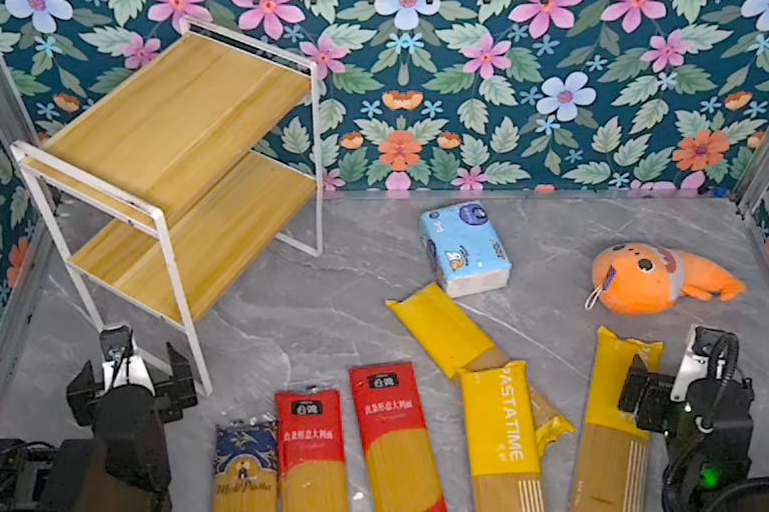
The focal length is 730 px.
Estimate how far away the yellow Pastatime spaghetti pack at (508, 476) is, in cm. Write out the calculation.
Actual size: about 9.3 cm
Edge pixels: (470, 481), (545, 471)
Size in pixels = sqrt((545 - 470)^2 + (481 - 471)^2) = 76 px
Depth = focal length * actual size / size in pixels = 730 * 9.3 / 76 = 89.3 cm
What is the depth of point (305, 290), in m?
1.118
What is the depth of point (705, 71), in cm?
108.6
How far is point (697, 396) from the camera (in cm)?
73.4
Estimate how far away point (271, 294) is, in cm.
111.8
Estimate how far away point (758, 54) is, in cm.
106.0
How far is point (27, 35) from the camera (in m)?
1.036
